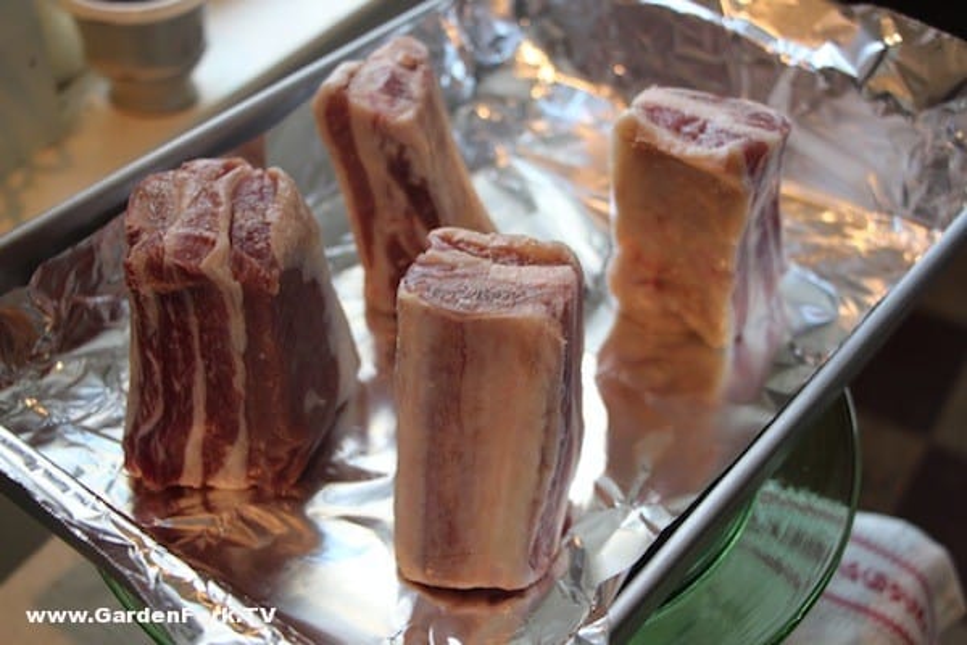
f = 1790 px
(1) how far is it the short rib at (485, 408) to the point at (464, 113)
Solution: approximately 23.3 cm
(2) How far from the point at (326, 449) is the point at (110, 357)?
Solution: approximately 7.9 cm
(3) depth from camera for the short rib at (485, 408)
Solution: approximately 50.4 cm
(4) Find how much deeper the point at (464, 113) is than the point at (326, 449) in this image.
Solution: approximately 13.4 cm
